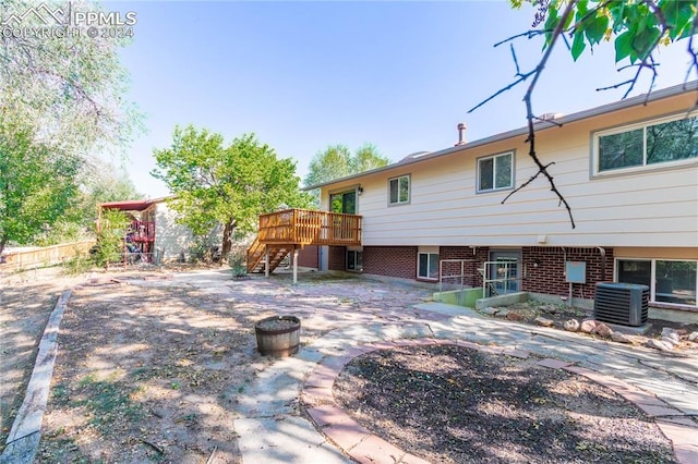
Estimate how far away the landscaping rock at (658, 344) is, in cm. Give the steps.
Edge pixels: (646, 341), (673, 348)
Real size ≈ 39.5 cm
Apparent size = sqrt((673 - 646)^2 + (348 - 341)^2) = 28 px
Focal length ≈ 330 px
Distance from the camera = focal length * real size / apparent size = 330 * 39.5 / 28 = 465.5 cm
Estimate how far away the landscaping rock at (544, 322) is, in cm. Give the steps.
Edge pixels: (533, 319), (554, 324)
Real size ≈ 38.8 cm
Apparent size = sqrt((554 - 533)^2 + (324 - 319)^2) = 22 px
Distance from the camera = focal length * real size / apparent size = 330 * 38.8 / 22 = 582.0 cm
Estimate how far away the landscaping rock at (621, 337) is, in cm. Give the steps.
Edge pixels: (610, 336), (632, 341)
Real size ≈ 35.6 cm
Apparent size = sqrt((632 - 610)^2 + (341 - 336)^2) = 23 px
Distance from the camera = focal length * real size / apparent size = 330 * 35.6 / 23 = 510.8 cm
